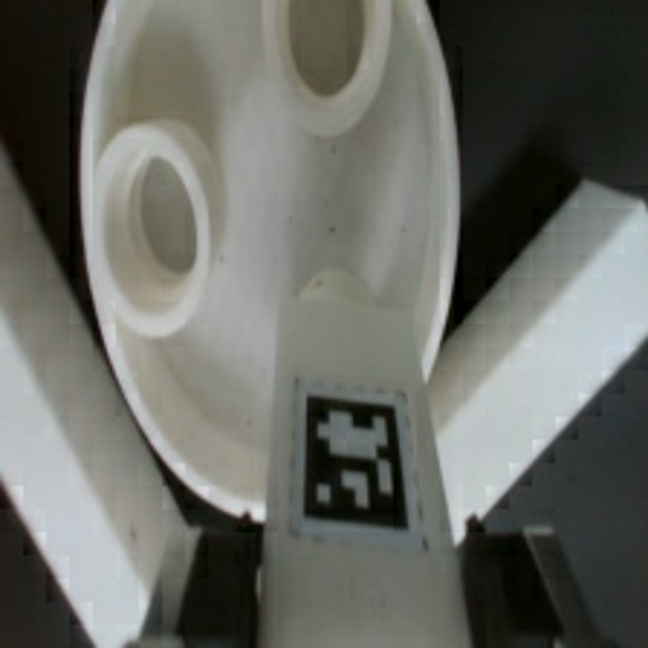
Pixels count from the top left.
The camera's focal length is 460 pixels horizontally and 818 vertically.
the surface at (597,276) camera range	12.5 cm
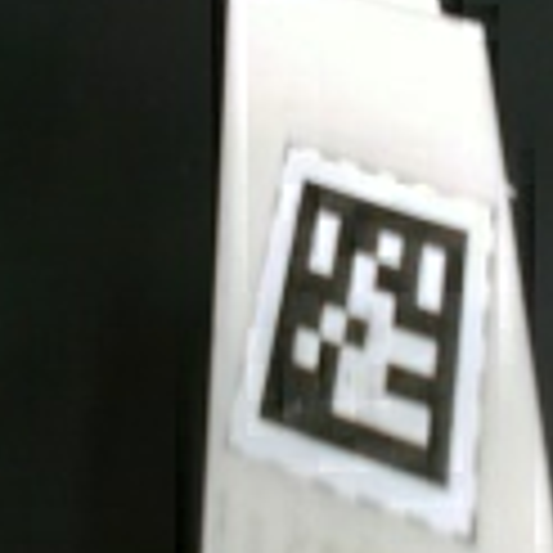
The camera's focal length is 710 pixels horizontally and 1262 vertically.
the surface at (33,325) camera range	13.1 cm
